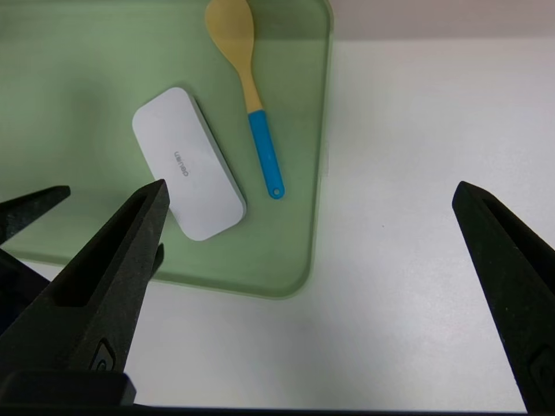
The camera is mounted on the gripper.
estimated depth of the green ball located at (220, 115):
not in frame
depth to the case:
12.6 in
camera range to the spoon located at (254, 98):
12.8 in
